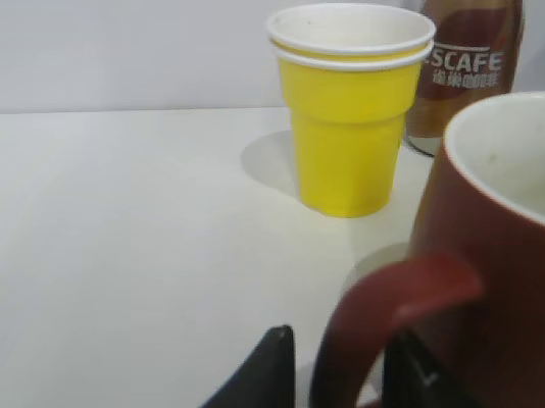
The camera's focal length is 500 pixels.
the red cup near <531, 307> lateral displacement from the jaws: 3.9 cm right
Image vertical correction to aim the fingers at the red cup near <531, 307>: Up
